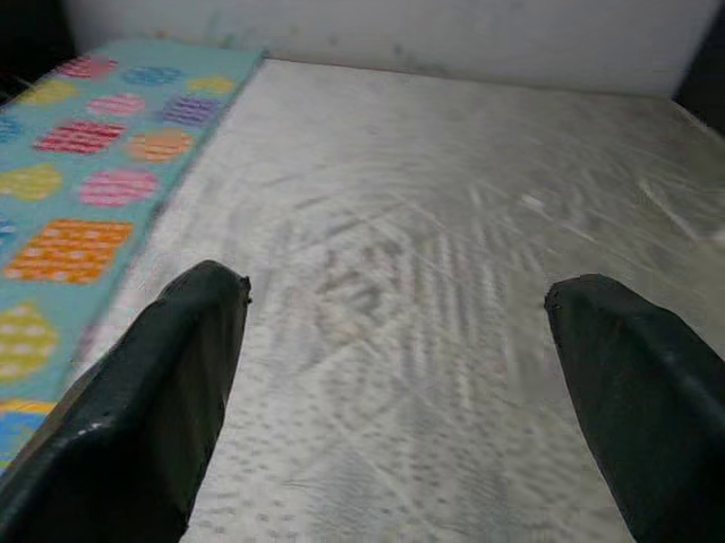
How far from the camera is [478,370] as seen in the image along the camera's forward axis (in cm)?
55.7

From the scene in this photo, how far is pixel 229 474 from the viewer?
443 millimetres

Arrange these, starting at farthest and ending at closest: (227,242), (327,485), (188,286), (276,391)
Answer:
(227,242), (276,391), (327,485), (188,286)

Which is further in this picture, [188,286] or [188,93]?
[188,93]

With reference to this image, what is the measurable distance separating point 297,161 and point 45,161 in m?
0.45

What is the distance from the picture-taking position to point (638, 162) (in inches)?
40.62

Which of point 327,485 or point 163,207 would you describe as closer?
point 327,485

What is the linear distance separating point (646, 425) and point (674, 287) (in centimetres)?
77.8

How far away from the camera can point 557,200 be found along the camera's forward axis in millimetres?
874

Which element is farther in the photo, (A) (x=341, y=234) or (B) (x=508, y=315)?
(A) (x=341, y=234)

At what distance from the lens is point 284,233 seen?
2.391 feet

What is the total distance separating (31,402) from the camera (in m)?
0.48

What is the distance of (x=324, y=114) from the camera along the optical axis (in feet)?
3.53

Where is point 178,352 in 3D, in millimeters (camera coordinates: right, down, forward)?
(-26, 12, 66)

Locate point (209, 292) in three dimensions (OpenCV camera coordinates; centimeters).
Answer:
(-2.8, 0.5, 8.3)

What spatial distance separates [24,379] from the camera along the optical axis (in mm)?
501

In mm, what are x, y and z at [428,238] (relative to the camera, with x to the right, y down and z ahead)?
(107, -47, 752)

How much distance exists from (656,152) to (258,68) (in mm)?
1030

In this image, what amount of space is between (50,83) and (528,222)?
1092 mm

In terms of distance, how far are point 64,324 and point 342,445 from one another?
371 millimetres

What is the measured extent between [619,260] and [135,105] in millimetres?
1013

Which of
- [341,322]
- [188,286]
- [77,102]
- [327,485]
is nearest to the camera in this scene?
[188,286]

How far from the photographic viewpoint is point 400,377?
1.776ft
